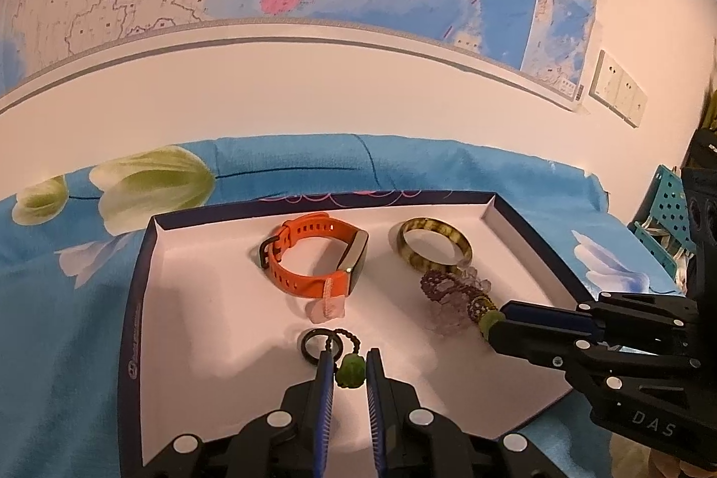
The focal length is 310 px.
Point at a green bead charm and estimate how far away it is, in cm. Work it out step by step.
Location: (351, 374)
Endpoints: (350, 353), (350, 388)
Apparent span = 388 − 353 = 35 px
Actual span ≈ 1.5 cm
Depth = focal length × actual span ÷ apparent span = 310 × 1.5 ÷ 35 = 13.3 cm
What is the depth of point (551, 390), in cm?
15.7
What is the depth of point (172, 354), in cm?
14.2
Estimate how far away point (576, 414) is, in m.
0.146
